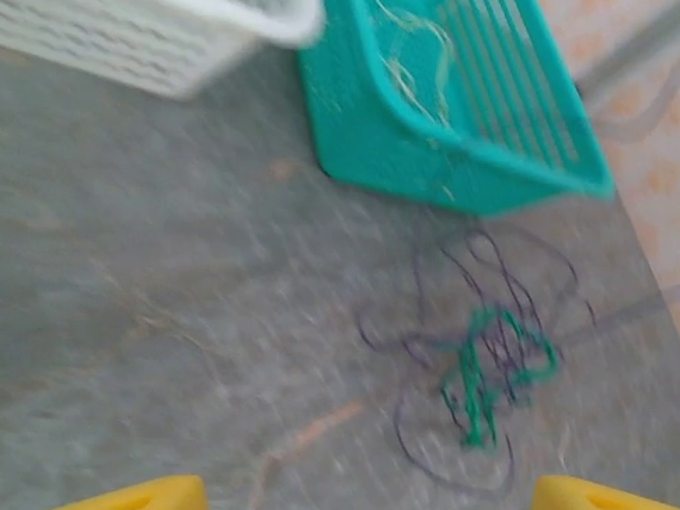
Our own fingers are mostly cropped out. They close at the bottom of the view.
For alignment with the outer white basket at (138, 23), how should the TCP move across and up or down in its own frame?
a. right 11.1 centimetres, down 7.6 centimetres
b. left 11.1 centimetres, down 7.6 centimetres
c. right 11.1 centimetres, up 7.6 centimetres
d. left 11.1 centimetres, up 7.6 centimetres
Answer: d
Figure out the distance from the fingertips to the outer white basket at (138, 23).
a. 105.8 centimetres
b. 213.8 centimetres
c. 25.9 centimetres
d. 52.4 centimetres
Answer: c
